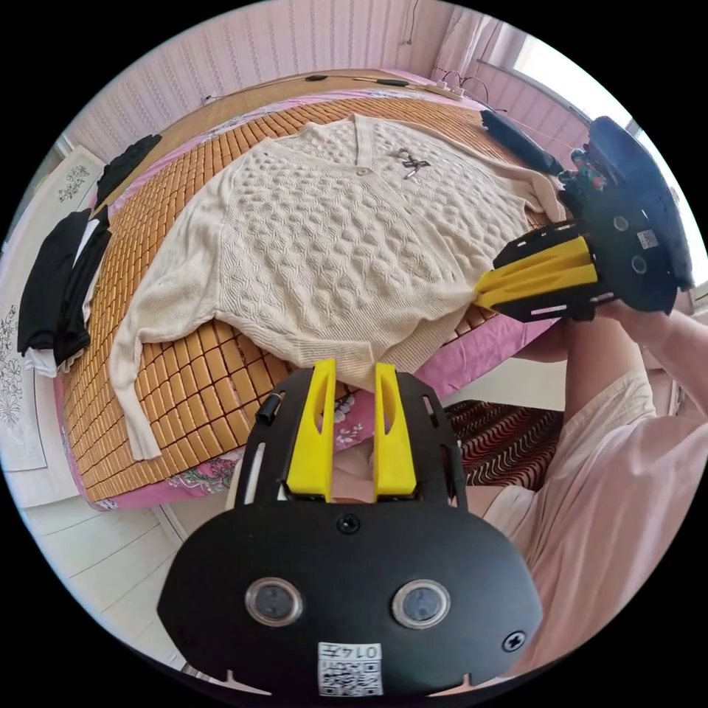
**Determine whether the spot at pixel (205, 487) is positioned at a distance of less than 500 millimetres from the camera. Answer yes or no.**
yes

**If I drew a straight line from the spot at pixel (209, 316) to the spot at pixel (543, 336), how long would it be in millimeters? Leave out the unit.**
673

**The spot at pixel (434, 344) or the spot at pixel (543, 336): which one is nearer the camera?**
spot at pixel (434, 344)

**In this image, is the spot at pixel (209, 316) over 300 millimetres away from the camera? Answer yes or no.**
no

**Estimate the real-world distance between the spot at pixel (205, 487) and the spot at pixel (286, 285). Give it in millimeters. Leave out the unit.**
295

**How far would I have to move to get from the spot at pixel (434, 344) to the spot at pixel (338, 294) in a straight line in millimeters? Leave out the unit.**
113

